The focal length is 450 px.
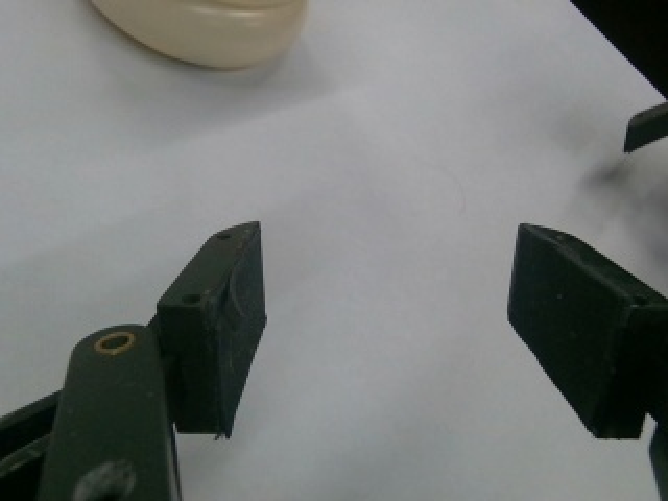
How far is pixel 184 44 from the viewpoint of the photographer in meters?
0.184

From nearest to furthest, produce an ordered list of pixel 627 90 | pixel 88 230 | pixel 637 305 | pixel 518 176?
1. pixel 637 305
2. pixel 88 230
3. pixel 518 176
4. pixel 627 90

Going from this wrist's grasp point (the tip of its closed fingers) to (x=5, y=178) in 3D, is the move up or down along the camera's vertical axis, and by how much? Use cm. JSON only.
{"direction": "up", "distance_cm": 2.5}

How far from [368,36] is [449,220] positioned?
0.127 m

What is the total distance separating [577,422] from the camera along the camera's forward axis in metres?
0.203

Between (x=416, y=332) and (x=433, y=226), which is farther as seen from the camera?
(x=433, y=226)

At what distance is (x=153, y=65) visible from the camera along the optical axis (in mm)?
190

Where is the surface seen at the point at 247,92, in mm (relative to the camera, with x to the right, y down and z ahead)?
(-39, -71, 206)

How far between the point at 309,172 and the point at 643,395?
0.154 metres

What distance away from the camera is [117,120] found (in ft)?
0.560

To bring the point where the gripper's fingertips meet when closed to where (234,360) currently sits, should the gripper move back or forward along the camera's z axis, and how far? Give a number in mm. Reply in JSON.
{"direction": "back", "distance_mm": 29}

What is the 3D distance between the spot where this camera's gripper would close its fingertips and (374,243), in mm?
88

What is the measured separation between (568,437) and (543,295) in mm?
142

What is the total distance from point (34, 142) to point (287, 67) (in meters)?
0.120

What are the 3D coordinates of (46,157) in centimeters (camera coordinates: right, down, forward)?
(-9.6, -3.1, 15.3)

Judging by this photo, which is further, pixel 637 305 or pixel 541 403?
pixel 541 403

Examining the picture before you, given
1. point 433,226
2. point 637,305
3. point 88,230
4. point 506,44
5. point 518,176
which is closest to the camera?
point 637,305

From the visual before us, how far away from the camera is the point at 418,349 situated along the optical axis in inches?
7.22

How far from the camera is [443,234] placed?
0.221 meters

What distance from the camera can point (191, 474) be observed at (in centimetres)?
13.0

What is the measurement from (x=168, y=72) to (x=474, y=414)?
190 millimetres

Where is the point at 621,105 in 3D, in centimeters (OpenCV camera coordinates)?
(25.3, -12.8, 39.1)

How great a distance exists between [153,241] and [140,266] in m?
0.010

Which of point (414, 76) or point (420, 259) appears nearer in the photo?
point (420, 259)

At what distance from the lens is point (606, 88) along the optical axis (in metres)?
0.394

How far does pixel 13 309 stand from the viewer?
129mm

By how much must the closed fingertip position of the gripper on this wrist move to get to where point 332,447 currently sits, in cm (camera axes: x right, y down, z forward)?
(-1.2, 6.4, 3.9)
